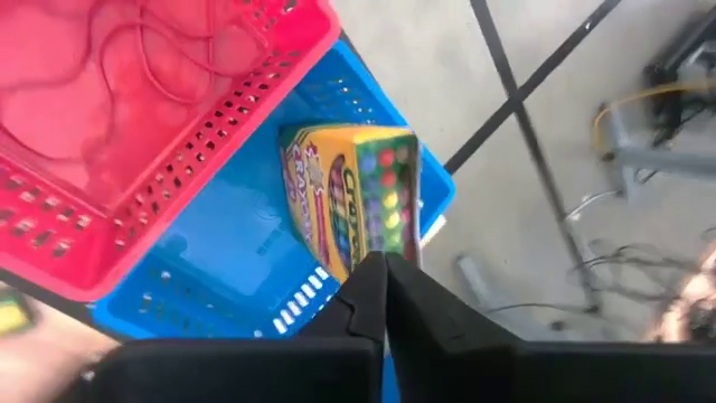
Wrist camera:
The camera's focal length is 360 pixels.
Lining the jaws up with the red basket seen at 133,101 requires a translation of 12 cm to the left and 4 cm up.
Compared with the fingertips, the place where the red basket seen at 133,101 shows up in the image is higher.
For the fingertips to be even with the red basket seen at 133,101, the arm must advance 8 cm.
